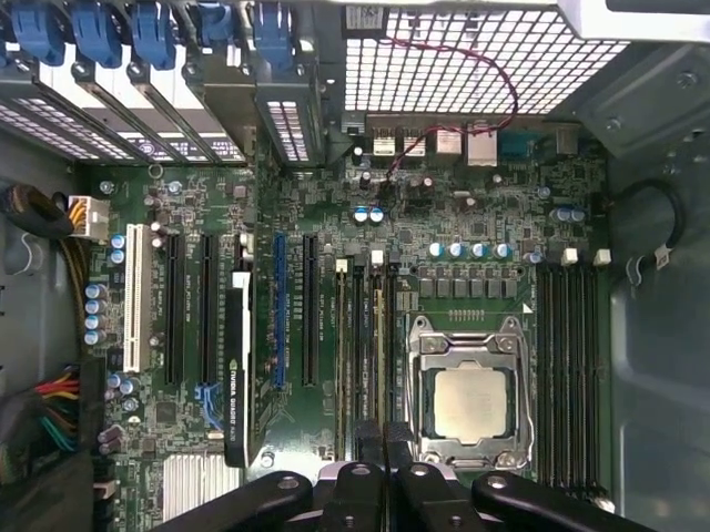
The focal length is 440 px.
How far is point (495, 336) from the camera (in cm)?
26.7
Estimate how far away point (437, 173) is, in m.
0.27
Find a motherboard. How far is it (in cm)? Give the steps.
Pixel: (324, 307)
Endpoints: (91, 347), (606, 303)
Size in pixels = sqrt((606 - 91)^2 + (347 - 303)^2) = 517 px
Real size: about 31.7 cm
Distance = focal length * real size / size in pixels = 440 * 31.7 / 517 = 27.0 cm
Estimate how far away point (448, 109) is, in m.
0.23
